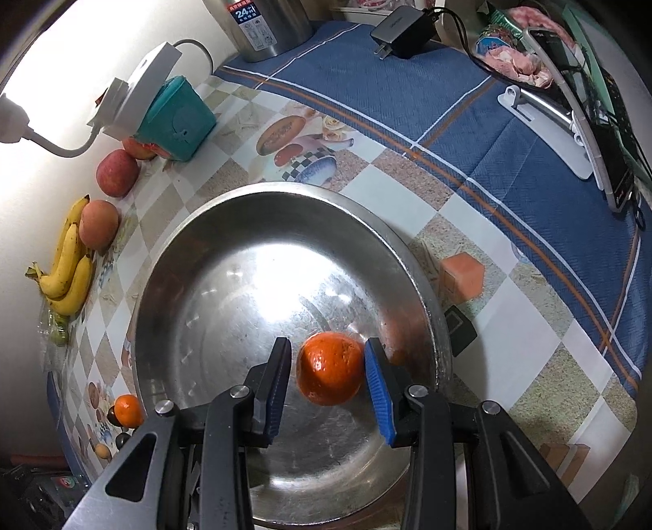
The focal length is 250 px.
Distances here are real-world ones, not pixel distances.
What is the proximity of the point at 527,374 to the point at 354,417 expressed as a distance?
11.5cm

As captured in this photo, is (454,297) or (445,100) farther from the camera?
(445,100)

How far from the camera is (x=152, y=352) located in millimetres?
169

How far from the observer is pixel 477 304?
12.9 cm

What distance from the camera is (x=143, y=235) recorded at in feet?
0.78

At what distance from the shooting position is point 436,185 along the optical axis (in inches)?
6.11

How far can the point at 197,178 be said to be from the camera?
231 mm

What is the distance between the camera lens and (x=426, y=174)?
6.25 inches

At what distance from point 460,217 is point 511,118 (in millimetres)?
132

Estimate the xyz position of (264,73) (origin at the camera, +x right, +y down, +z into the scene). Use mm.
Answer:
(-83, -265, 263)

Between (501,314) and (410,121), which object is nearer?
(501,314)

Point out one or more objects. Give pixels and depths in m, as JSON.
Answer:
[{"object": "round orange tangerine", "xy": [330, 369], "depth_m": 0.108}]

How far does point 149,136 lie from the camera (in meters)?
0.19

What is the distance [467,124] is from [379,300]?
0.546 feet

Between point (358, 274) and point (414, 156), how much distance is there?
0.10m

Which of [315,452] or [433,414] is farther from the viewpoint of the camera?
[315,452]

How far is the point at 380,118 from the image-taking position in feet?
0.61

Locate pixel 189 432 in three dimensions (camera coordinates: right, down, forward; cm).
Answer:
(-4.3, 5.2, 5.7)
